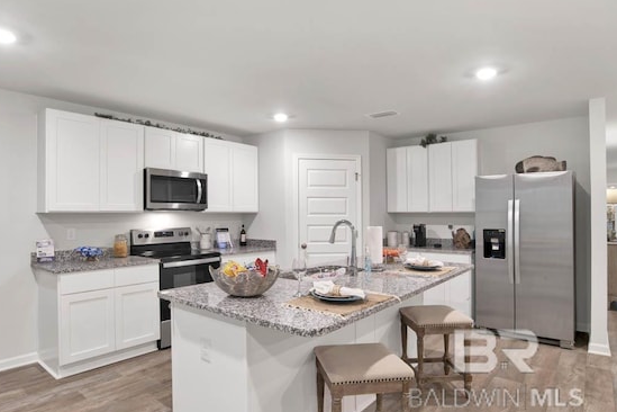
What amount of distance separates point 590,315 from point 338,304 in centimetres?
352

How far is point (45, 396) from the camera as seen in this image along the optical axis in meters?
2.66

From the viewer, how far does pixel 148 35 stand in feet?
7.52

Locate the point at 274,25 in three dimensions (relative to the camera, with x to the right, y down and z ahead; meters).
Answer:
(-0.19, -1.01, 2.23)

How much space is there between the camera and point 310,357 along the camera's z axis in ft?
6.81

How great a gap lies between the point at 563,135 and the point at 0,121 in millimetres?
5564

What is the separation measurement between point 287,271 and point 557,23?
7.33 ft

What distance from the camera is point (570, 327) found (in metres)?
3.85

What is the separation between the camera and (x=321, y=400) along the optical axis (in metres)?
2.04

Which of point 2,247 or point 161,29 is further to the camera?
point 2,247

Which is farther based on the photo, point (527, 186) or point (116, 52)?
point (527, 186)

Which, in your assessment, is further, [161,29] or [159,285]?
[159,285]

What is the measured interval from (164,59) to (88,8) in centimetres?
67

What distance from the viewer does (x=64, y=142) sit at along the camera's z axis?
10.7ft

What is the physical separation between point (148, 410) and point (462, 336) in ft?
9.51

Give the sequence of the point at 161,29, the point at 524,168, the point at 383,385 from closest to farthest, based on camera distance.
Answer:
the point at 383,385, the point at 161,29, the point at 524,168

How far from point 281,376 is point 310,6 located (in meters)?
1.87

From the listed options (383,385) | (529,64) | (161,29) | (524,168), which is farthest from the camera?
(524,168)

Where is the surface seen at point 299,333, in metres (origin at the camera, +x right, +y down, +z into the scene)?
(-0.03, 0.48, 1.44)

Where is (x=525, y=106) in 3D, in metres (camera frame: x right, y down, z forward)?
(2.12, -0.97, 3.99)

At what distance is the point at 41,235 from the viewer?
3.34 metres

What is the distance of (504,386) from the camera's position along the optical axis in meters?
2.92

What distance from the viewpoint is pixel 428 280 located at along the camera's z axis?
2.40 metres
